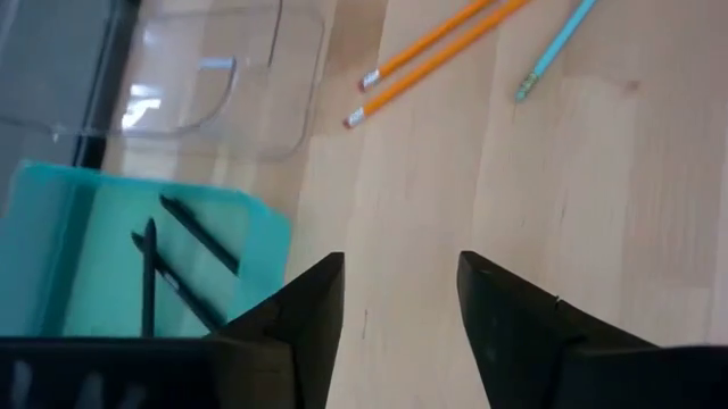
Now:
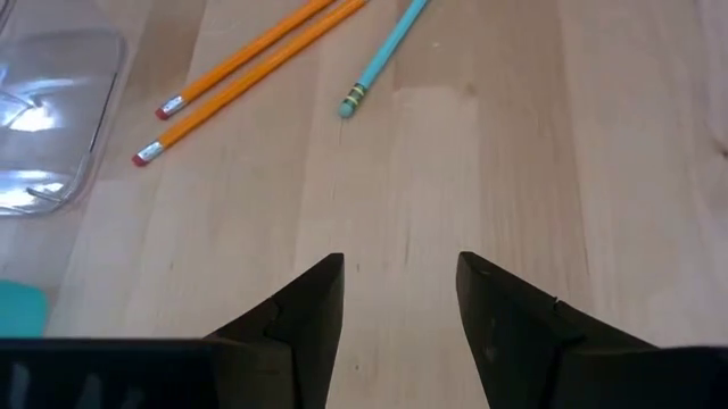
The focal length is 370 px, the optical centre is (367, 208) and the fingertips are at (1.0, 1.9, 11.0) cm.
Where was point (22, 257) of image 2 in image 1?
[263, 188]
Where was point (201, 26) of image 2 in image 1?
[386, 13]
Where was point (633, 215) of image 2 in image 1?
out of view
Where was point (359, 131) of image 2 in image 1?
[530, 114]
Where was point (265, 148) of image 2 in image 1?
[448, 123]
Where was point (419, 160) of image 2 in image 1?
[580, 144]
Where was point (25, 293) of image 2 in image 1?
[271, 215]
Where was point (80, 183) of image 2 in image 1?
[300, 137]
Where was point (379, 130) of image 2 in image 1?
[547, 114]
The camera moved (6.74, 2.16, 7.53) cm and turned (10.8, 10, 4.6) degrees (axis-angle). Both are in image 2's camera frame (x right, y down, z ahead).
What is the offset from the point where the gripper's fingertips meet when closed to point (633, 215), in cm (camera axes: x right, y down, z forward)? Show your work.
Same point in image 1: out of view, so can't triangulate
Estimated depth: about 16.8 cm
Right of the camera = (x - centre x) * depth / focal length = (633 - 367) * 16.8 / 370 = 12.1 cm
Down from the camera = (y - centre y) * depth / focal length = (215 - 208) * 16.8 / 370 = 0.3 cm
From the fingertips = (right, down, depth) - fingertips = (12.1, 0.3, 16.8) - (1.0, 1.9, 11.0) = (11.1, -1.6, 5.8) cm
Would the fingertips close on that exact spot? no
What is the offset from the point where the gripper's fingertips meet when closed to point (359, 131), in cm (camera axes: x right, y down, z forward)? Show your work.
Same point in image 1: (530, 114)
Lens distortion: small
With the camera's turn undone = (530, 114) rotated by (-10.8, -10, -4.6) degrees = (449, 180)
Parallax in x = 449 - 359 = 90 px
Pixels from centre = 449 - 367 = 82 px
Depth = (focal length * move right - pixels from centre * move ahead) / parallax = (370 * 6.74 - 82 * 7.53) / 90 = (2493.8 - 617.46) / 90 = 1876.34 / 90 = 20.8 cm
Right of the camera = (x - centre x) * depth / focal length = (359 - 367) * 20.8 / 370 = -0.4 cm
Down from the camera = (y - centre y) * depth / focal length = (131 - 208) * 20.8 / 370 = -4.3 cm
From the fingertips = (right, down, depth) - fingertips = (-0.4, -4.3, 20.8) - (1.0, 1.9, 11.0) = (-1.4, -6.2, 9.8) cm
Would the fingertips close on that exact spot? no
